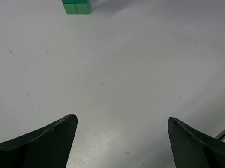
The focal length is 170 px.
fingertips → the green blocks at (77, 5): 37.4 centimeters
